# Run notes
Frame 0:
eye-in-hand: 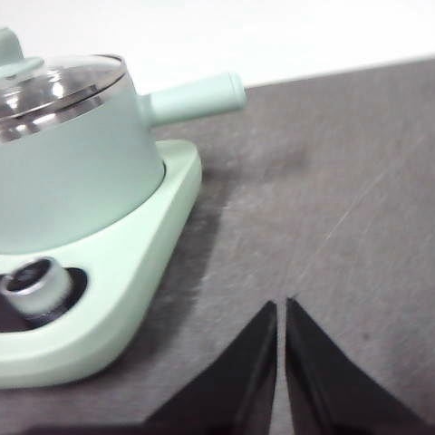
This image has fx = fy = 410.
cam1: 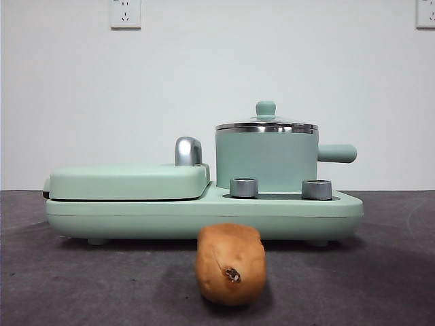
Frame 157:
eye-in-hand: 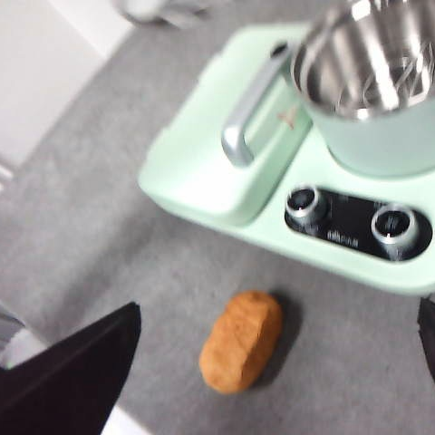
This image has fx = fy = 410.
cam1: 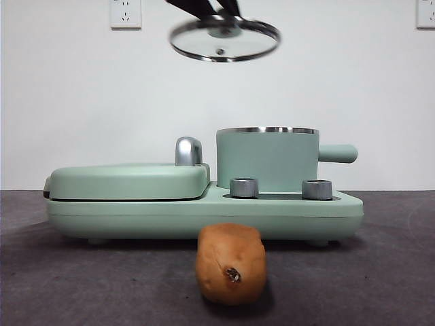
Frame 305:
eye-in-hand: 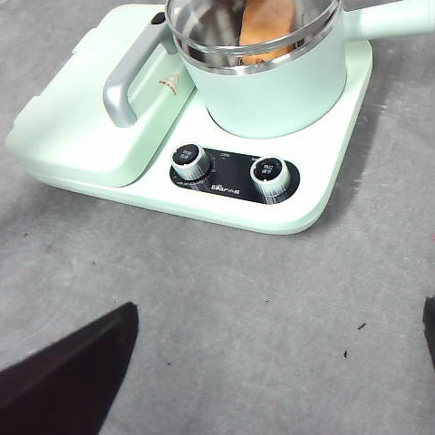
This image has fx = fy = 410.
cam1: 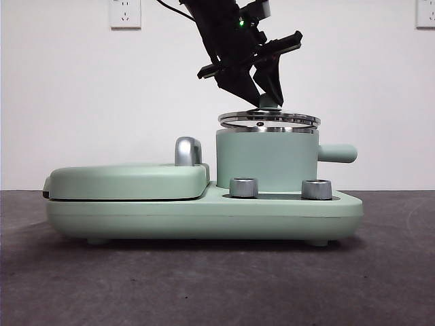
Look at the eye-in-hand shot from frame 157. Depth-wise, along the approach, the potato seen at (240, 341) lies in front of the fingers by 18.2 centimeters.
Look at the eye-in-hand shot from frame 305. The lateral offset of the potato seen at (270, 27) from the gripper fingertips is 0.8 centimeters left.
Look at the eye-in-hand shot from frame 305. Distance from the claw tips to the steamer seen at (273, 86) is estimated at 26.7 centimeters.
